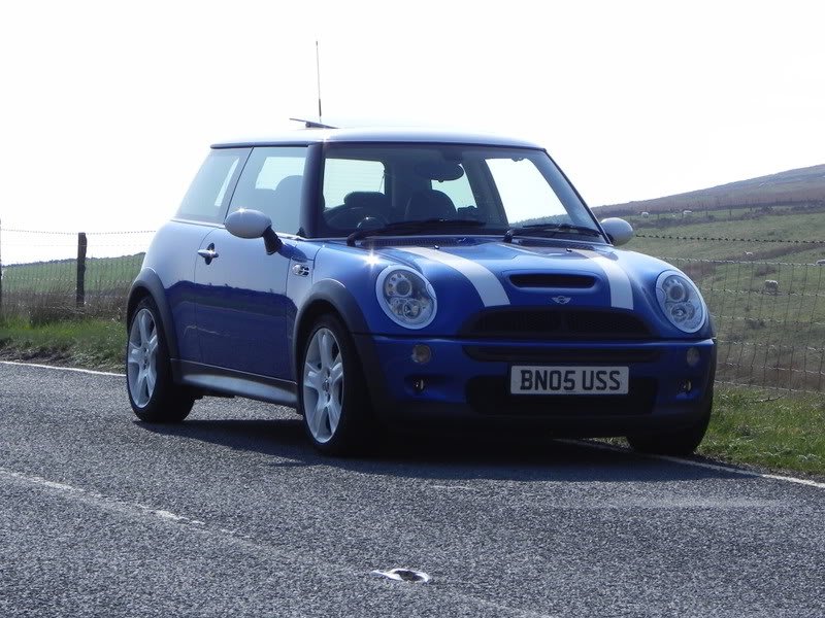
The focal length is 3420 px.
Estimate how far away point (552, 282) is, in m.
13.907
